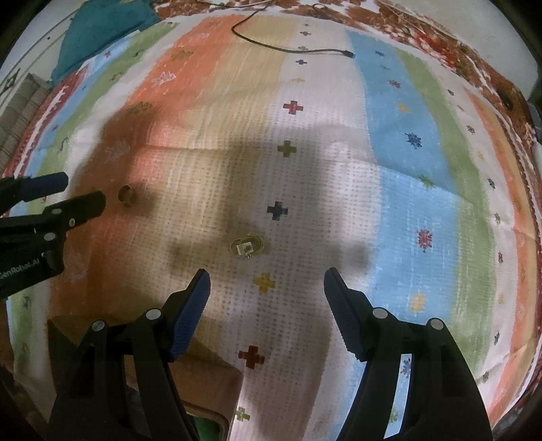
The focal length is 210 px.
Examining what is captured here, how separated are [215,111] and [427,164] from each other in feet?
0.78

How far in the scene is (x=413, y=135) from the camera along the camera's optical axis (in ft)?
0.61

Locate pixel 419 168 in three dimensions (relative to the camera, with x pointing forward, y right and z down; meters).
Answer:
(0.172, 0.156, -0.056)

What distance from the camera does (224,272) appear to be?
0.15 metres

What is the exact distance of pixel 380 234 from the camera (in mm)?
153

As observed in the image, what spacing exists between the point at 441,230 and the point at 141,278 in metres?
0.28

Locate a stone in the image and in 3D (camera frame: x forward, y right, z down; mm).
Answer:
(247, 246), at (153, -17, 18)

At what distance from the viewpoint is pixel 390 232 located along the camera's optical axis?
15.3 centimetres

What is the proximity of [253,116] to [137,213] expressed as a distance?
14.4 centimetres

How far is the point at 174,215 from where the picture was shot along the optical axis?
16.0 cm

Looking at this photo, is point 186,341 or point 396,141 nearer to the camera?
point 186,341

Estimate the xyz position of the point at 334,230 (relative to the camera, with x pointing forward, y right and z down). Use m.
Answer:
(0.155, 0.049, 0.007)

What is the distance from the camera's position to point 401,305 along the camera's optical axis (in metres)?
0.14

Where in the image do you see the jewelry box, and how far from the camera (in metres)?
[206, 379], 0.116 metres

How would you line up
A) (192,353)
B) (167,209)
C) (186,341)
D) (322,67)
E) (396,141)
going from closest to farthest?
(186,341)
(192,353)
(167,209)
(396,141)
(322,67)

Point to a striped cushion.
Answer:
[17, 105]

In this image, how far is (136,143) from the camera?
0.18 m

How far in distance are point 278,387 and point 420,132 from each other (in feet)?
0.99

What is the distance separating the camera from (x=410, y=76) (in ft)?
0.78

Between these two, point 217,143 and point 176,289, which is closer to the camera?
point 176,289
